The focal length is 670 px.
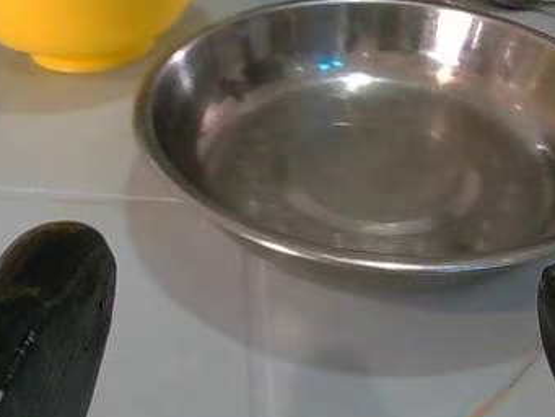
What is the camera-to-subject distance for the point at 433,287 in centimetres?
18.7

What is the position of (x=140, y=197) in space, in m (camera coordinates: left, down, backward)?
(0.045, -0.003, -0.219)

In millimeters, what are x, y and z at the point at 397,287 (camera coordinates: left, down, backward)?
(-34, 22, -187)

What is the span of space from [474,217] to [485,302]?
0.037 m

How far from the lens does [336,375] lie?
0.540 ft

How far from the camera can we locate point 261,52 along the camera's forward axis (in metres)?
0.257

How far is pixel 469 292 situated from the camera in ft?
0.610

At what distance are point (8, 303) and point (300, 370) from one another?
104 millimetres

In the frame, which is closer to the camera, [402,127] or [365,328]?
[365,328]

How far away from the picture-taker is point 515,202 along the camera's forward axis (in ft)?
0.707

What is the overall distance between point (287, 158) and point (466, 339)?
9.2cm

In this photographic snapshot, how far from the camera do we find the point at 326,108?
10.04 inches

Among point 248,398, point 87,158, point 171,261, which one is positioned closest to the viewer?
point 248,398

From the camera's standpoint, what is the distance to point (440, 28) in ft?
0.867

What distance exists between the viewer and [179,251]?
0.654ft

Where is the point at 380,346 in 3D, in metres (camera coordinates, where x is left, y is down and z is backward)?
(-0.027, 0.036, -0.172)

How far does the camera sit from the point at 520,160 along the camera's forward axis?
0.229m

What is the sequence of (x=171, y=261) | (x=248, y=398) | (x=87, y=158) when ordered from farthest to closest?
(x=87, y=158)
(x=171, y=261)
(x=248, y=398)

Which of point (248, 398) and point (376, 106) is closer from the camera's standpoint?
point (248, 398)

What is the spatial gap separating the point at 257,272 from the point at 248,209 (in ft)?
0.088

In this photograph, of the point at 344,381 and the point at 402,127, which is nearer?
the point at 344,381

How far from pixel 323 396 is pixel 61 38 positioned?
0.180 metres

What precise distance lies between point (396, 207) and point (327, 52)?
8.3 centimetres
